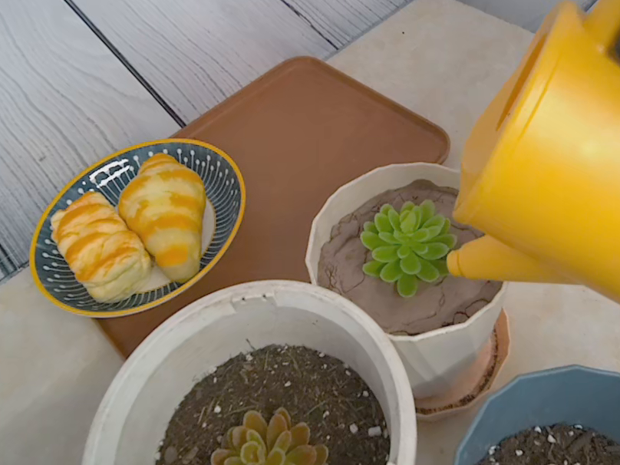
Can you see a white pot? True or false?
Answer:
true
Based on this photo, what's the distance between the point at [290, 158] and the brown tray @ [308, 120]?
Answer:
6.0cm
What's farther from the viewpoint: the soil @ [403, 311] or the point at [196, 14]?
Answer:
the point at [196, 14]
From the camera's viewpoint, is the cream ribbed pot closer in than the point at [537, 6]? True or false?
Answer:
true
Compute the depth of the point at [161, 124] in camera coordinates.
Answer:
59.4cm
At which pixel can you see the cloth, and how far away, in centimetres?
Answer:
no cloth in this image
